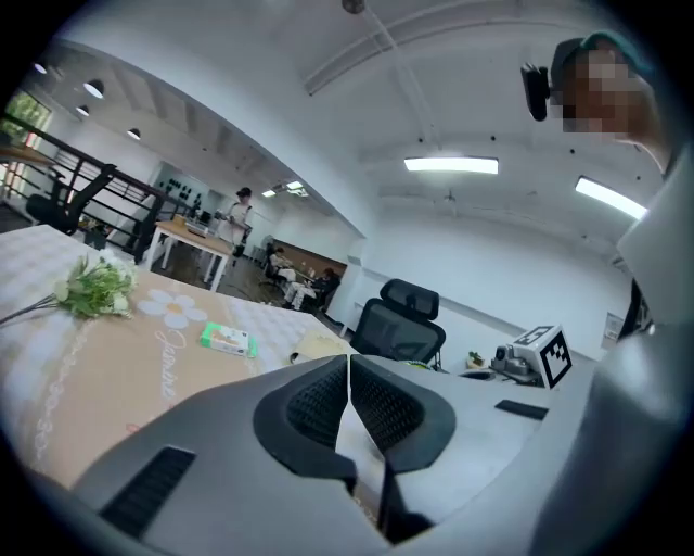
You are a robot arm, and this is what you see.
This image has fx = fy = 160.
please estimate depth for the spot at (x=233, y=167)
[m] Around 4.01 metres.
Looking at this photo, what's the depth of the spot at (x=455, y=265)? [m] Around 2.75 metres.
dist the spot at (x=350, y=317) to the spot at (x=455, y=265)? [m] Around 2.44 metres.
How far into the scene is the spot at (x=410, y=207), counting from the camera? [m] Around 3.71 metres.
